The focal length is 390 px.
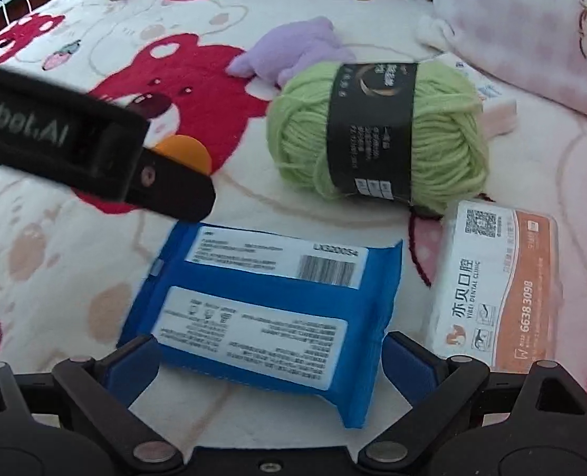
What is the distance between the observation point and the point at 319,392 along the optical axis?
0.471 ft

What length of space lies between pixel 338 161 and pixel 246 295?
3.17 inches

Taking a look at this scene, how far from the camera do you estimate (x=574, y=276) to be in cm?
17.1

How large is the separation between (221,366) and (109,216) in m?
0.144

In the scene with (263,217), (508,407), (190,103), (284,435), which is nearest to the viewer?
(508,407)

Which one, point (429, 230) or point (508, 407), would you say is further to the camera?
point (429, 230)

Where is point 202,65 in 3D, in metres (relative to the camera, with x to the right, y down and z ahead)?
(-0.087, -0.169, 0.350)

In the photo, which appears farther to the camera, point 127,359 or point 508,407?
point 127,359

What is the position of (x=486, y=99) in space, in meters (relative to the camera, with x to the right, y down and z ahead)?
(0.131, -0.094, 0.232)

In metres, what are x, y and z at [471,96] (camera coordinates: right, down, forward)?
(0.089, -0.071, 0.172)

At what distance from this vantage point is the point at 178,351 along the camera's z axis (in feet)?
0.551

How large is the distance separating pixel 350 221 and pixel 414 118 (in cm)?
7.0

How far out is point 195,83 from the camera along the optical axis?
0.329m

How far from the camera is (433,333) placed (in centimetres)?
14.6

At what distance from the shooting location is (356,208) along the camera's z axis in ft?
0.728

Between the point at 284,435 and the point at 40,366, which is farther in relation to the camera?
the point at 40,366

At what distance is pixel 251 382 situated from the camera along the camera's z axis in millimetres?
154

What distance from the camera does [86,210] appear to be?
0.820ft

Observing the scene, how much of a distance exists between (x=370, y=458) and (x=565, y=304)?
168 mm

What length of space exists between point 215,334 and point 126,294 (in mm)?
69

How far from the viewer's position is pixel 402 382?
111 millimetres

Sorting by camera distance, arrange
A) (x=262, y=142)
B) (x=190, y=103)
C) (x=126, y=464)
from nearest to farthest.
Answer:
1. (x=126, y=464)
2. (x=262, y=142)
3. (x=190, y=103)

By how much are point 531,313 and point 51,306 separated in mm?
249
